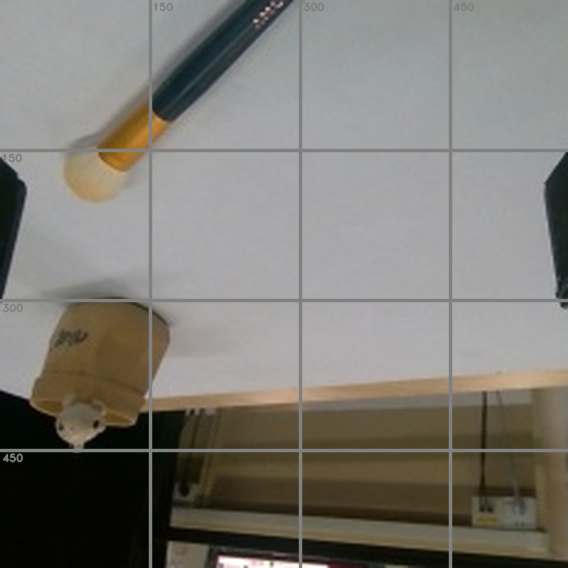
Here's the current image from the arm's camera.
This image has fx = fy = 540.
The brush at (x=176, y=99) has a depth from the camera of 7.8 inches.
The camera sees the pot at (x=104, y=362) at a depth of 14.4 inches.
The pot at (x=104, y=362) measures 2.9 inches across.
